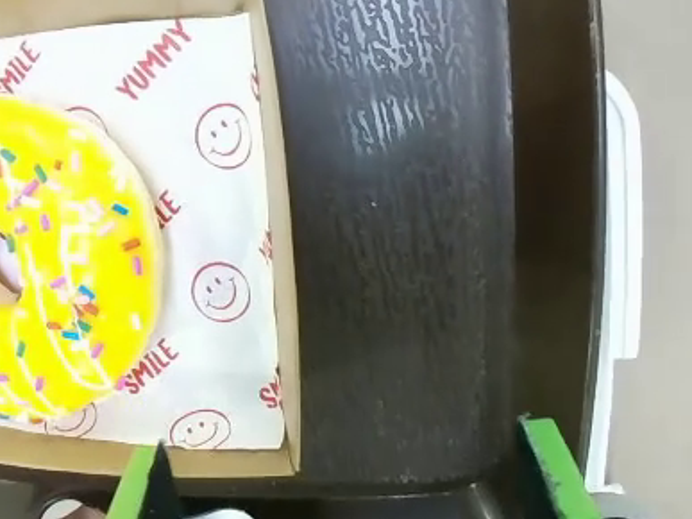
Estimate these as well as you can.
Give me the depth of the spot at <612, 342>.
37 cm

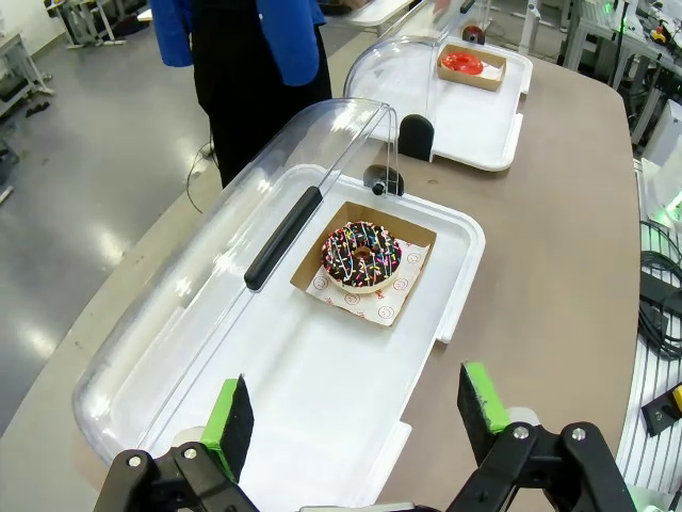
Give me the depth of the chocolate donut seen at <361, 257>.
45 cm

